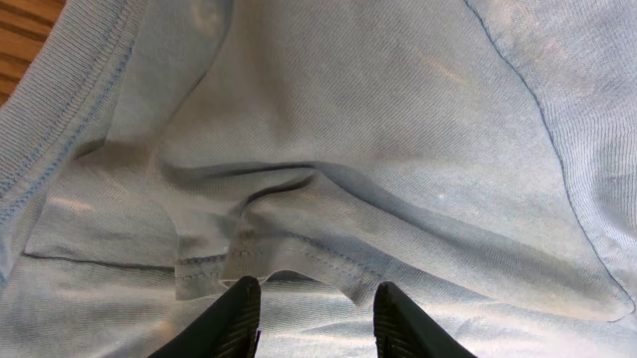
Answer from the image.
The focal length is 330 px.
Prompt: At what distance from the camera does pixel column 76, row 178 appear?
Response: About 11.9 centimeters

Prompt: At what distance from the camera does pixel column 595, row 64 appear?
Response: About 9.6 centimeters

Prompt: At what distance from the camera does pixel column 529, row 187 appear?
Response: About 11.6 centimeters

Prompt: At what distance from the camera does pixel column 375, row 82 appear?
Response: About 9.9 centimeters

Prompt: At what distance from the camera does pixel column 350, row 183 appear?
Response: About 11.8 centimeters

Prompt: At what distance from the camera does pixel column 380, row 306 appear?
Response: About 8.8 centimeters

